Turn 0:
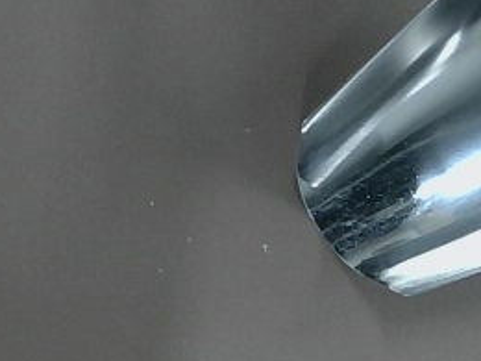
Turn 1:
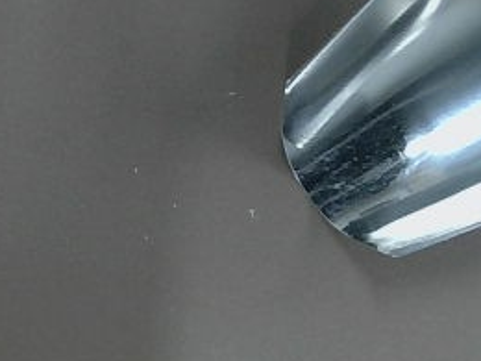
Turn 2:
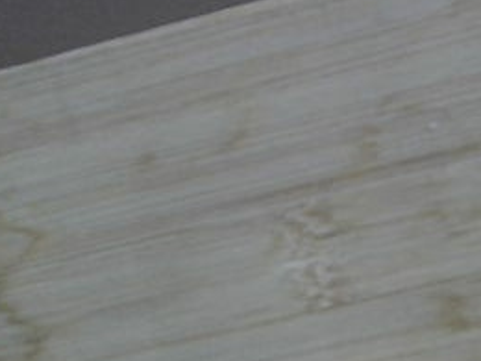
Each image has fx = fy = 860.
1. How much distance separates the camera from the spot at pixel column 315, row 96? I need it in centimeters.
around 16.3 cm
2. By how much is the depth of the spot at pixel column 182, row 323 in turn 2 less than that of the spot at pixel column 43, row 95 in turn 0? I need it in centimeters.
13.9 cm
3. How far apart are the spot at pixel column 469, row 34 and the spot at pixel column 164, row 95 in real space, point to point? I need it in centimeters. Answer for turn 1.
around 10.7 cm
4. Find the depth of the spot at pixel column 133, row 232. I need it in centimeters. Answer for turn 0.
around 30.8 cm
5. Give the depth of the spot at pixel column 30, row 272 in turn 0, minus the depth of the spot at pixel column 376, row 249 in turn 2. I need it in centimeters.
14.3 cm
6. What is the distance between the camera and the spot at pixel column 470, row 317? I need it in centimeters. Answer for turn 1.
around 30.1 cm
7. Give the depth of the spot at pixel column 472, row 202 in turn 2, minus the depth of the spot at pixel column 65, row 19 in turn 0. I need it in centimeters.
-14.9 cm
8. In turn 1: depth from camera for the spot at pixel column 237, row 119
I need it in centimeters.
around 30.3 cm
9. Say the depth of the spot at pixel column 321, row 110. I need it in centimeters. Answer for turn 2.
around 16.3 cm
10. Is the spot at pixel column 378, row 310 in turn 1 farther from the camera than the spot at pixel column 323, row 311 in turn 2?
yes
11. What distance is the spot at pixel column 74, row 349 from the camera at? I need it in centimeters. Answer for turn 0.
around 30.7 cm
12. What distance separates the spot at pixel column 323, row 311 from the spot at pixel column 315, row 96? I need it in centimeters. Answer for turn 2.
around 4.2 cm
